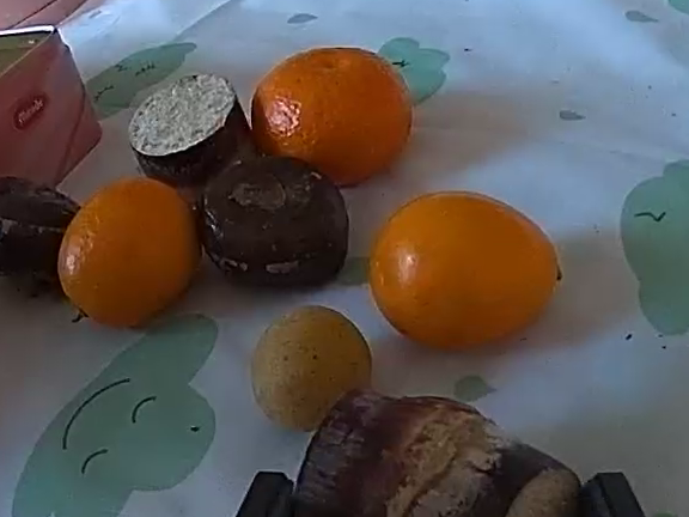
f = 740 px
Operator: Numbering the items starting from the image's right edge, which gets number 1, the orange @ (462, 268) or the golden-brown round fruit @ (309, 354)?
Robot: the orange
Operator: Suppose a coordinate system puts the orange @ (462, 268) at a lower x than the golden-brown round fruit @ (309, 354). Toward which image side, right or left, does x increase?
Robot: left
